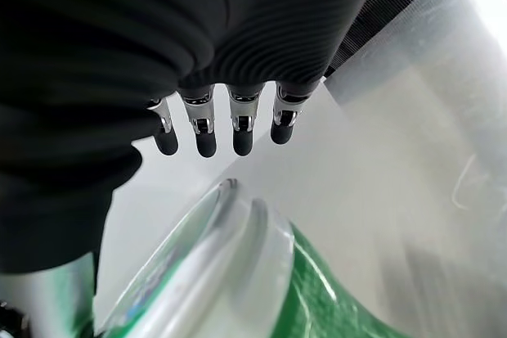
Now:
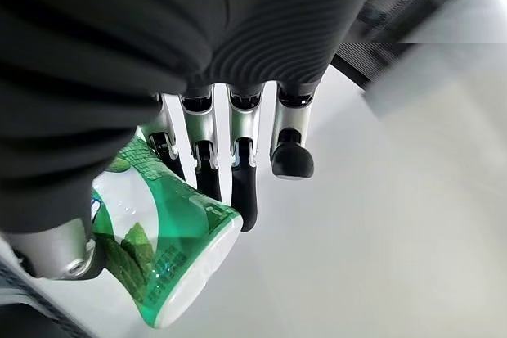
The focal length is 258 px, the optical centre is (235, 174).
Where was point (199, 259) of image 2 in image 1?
moved
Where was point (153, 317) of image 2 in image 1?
moved
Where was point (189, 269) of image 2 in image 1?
moved
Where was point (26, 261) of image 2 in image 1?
on the gripper
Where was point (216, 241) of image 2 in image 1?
moved
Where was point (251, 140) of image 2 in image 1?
moved
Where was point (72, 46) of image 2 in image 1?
on the gripper
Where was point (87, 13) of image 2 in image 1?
on the gripper
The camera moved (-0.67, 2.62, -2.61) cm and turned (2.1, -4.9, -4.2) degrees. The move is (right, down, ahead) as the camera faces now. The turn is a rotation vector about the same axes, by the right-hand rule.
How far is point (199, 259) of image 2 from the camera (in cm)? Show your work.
In image 1: it moved, so can't triangulate
Depth by eye ≈ 8.4 cm
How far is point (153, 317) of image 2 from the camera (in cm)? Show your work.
In image 1: it moved, so can't triangulate
Depth by eye ≈ 8.1 cm
